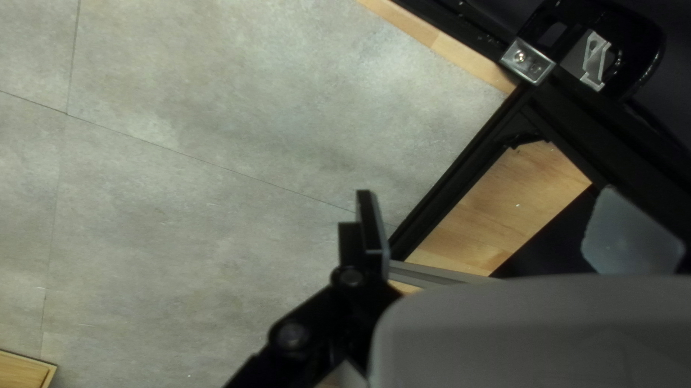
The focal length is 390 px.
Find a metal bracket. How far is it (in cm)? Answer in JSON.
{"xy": [524, 59], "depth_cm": 29.2}
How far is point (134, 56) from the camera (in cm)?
27.1
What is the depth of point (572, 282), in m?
0.082
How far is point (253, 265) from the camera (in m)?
0.421
